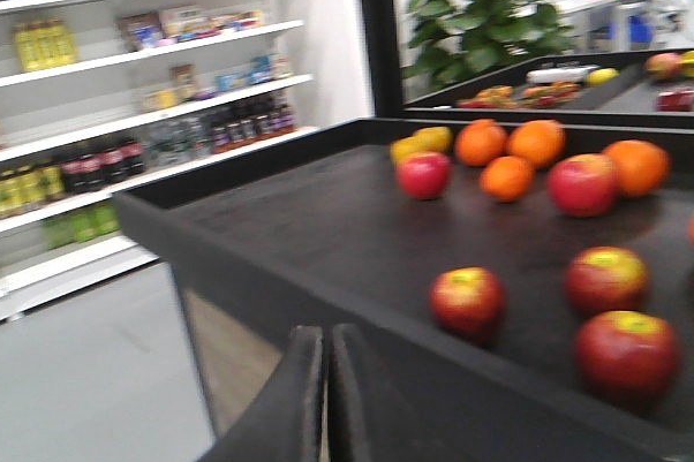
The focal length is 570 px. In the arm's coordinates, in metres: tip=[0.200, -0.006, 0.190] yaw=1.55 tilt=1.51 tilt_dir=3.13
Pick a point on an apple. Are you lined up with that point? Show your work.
Apple: pixel (628, 350)
Going straight down, the gripper lands: below the picture
Gap right in the picture ≈ 0.204 m
Gap up in the picture ≈ 0.253 m
Picture right, in the arm's axes = (cos(yaw), sin(yaw)) = (cos(1.55), sin(1.55)) = (0.021, 1.000)
Picture up, in the arm's axes = (-sin(yaw), cos(yaw)) = (-1.000, 0.021)
Move = gap right × picture right + gap up × picture up = 0.204 × (0.021, 1.000) + 0.253 × (-1.000, 0.021) = (-0.249, 0.209) m
Goal = tip + move = (0.200, -0.006) + (-0.249, 0.209) = (-0.049, 0.203) m
Distance to move = √((-0.249)² + 0.209²) = 0.325 m
Lined up (within 0.02 m)? 0.325 ≥ 0.02, so no
